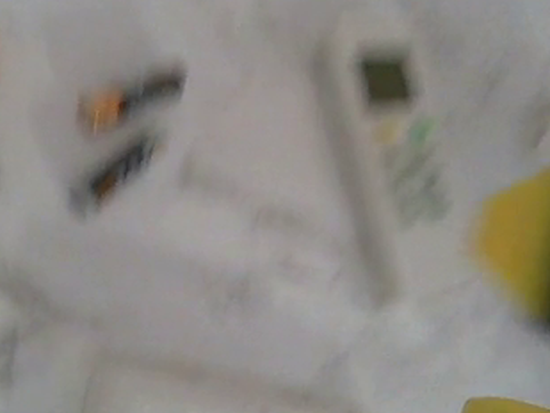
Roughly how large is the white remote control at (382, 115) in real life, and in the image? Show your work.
Real size ≈ 12.8 cm
Opposite edges: (355, 13), (430, 292)
Apparent size = sqrt((430 - 355)^2 + (292 - 13)^2) = 289 px
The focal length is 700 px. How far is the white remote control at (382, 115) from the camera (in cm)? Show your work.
Depth = focal length * real size / apparent size = 700 * 12.8 / 289 = 31.0 cm
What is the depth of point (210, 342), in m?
0.254
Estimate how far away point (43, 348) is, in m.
0.219
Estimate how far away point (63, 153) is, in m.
0.237
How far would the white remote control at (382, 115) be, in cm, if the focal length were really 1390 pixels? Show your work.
Depth = focal length * real size / apparent size = 1390 * 12.8 / 289 = 61.6 cm
